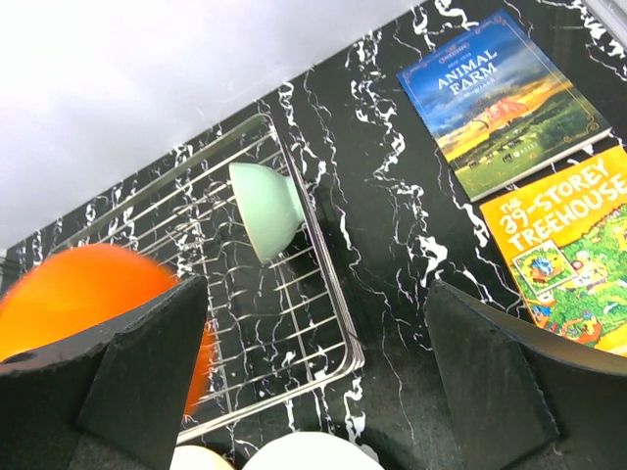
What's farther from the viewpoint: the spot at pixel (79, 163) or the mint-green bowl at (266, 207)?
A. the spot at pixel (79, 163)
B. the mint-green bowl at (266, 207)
A
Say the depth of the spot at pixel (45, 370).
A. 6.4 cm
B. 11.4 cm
A
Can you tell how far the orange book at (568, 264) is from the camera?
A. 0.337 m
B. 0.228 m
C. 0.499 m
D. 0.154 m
A
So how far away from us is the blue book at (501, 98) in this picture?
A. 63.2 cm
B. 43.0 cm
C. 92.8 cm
B
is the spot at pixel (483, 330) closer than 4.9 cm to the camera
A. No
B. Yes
A
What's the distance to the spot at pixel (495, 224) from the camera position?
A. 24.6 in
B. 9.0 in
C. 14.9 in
C
